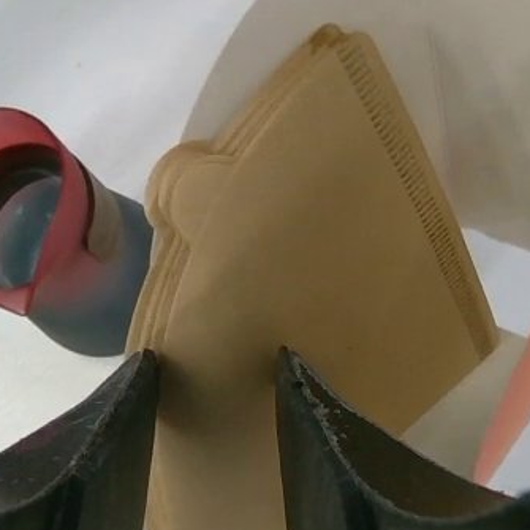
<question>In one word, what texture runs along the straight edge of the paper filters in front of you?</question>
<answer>Crimped</answer>
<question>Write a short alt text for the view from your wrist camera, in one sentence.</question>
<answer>Two dark gripper fingers reach over a stack of brown paper coffee filters beside a clear container of dark liquid.</answer>
<question>Looking at the image, how far left or right of the fingertips is the red-rimmed pot near <11, 236>? A rough figure will do. Tell me briefly.</question>
<answer>Looks like 0.10 m left.</answer>
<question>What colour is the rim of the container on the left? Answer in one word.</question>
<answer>Red</answer>
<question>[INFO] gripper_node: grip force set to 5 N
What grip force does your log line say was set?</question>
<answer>5 N</answer>
<question>How far must the end effector move forward until its tips are level with the red-rimmed pot near <11, 236>? A rough figure will do. Tell me briefly.</question>
<answer>0.12 m ahead.</answer>
